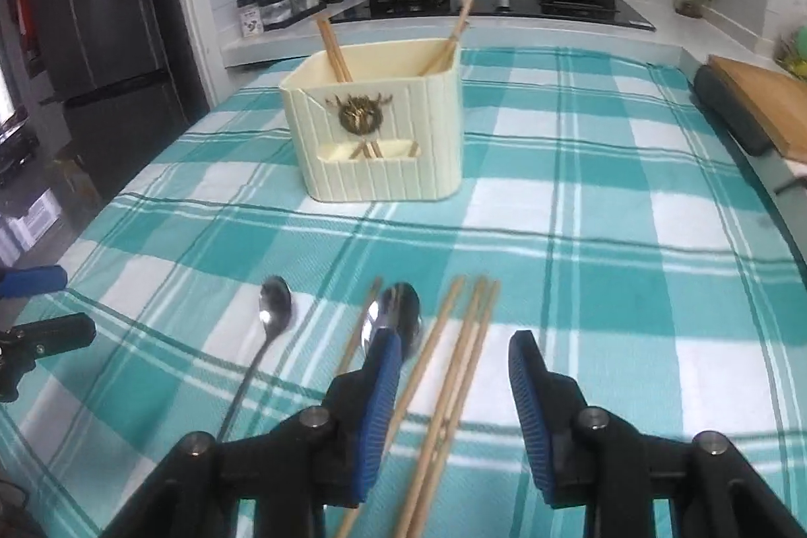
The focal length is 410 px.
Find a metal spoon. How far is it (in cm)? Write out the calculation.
Location: (394, 310)
Opposite edges: (365, 317), (421, 323)
Apparent span = √((421 − 365)² + (323 − 317)²) = 56 px
Physical span ≈ 3.8 cm
Depth = focal length × physical span ÷ apparent span = 410 × 3.8 ÷ 56 = 27.8 cm
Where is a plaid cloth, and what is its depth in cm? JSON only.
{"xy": [651, 271], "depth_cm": 29.5}
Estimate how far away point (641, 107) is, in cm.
51.8
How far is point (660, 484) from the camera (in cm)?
6.3
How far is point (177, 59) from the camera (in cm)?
75.2
